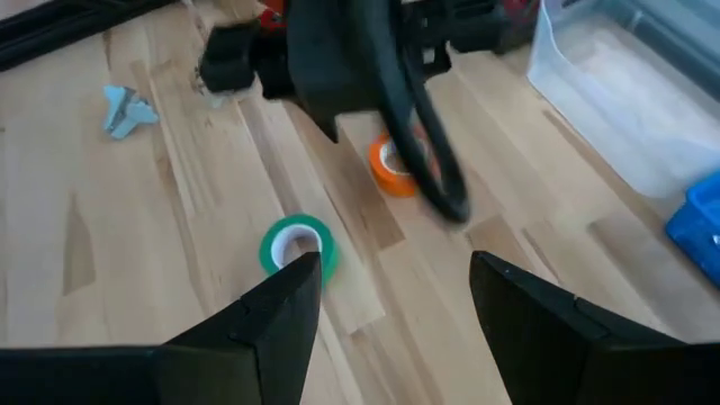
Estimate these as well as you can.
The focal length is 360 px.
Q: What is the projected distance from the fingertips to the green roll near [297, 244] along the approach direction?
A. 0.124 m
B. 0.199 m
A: B
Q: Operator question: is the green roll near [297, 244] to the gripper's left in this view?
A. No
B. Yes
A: B
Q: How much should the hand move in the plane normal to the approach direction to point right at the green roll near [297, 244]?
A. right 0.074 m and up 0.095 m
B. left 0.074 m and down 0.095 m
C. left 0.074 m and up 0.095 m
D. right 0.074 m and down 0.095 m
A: B
